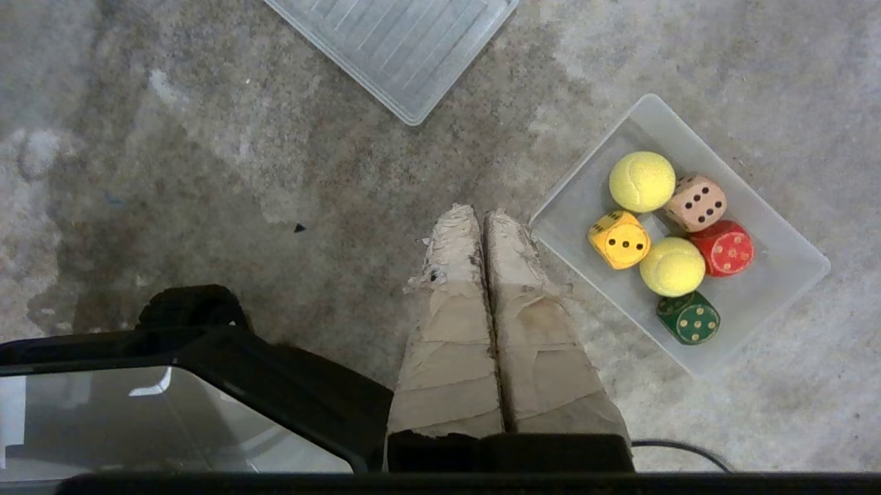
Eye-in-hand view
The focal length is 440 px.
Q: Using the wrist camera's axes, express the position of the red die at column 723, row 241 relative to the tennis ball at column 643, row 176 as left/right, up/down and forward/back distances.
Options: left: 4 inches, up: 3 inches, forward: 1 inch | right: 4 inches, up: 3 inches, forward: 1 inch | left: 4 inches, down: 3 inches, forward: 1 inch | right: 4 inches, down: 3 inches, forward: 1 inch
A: right: 4 inches, down: 3 inches, forward: 1 inch
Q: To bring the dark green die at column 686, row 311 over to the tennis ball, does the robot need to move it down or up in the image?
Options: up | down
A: up
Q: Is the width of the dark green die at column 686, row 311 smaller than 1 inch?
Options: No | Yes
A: No
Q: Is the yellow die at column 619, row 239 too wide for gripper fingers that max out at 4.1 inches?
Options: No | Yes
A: No
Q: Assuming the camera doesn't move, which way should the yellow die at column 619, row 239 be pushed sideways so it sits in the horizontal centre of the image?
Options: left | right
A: left
